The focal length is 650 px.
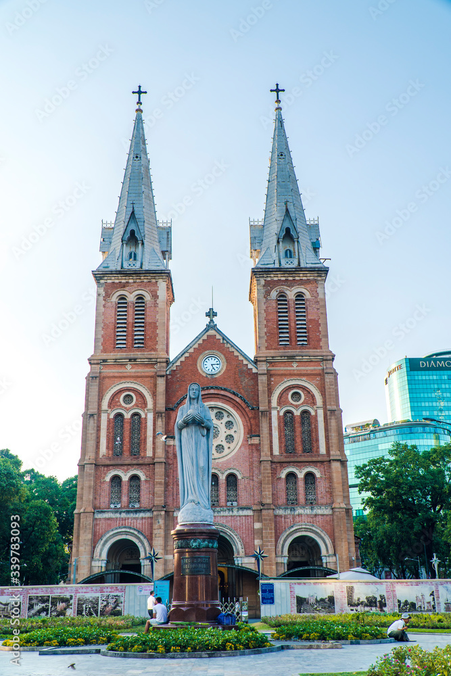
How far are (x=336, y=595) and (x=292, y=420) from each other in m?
16.1

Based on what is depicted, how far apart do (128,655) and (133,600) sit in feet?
39.1

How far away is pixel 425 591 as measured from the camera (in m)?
24.5

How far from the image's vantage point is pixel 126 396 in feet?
137

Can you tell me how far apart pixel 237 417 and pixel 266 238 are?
1399 centimetres

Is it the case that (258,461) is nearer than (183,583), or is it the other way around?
(183,583)

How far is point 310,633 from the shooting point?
17422mm

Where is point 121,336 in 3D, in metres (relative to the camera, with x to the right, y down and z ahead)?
(-6.97, -0.07, 43.38)

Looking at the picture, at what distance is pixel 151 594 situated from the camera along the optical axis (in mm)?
19156

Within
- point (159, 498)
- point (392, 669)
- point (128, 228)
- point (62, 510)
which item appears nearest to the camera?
point (392, 669)

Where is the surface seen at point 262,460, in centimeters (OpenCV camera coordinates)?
(226, 740, 3928)

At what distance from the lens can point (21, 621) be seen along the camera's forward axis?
21000mm

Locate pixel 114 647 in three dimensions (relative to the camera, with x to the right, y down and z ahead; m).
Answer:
(-2.50, 7.00, 14.62)

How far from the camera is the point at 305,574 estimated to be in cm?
3972

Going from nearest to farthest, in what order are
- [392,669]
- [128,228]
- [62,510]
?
1. [392,669]
2. [128,228]
3. [62,510]

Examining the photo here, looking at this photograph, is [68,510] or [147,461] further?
[68,510]

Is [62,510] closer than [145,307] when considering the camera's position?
No

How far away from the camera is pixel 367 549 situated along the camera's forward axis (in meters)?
49.8

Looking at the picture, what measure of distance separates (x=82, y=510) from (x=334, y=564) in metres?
15.0

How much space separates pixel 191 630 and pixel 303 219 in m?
37.5

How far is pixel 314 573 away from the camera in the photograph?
3841cm

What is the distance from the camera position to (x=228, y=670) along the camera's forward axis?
11758mm

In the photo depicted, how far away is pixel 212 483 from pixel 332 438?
789 cm
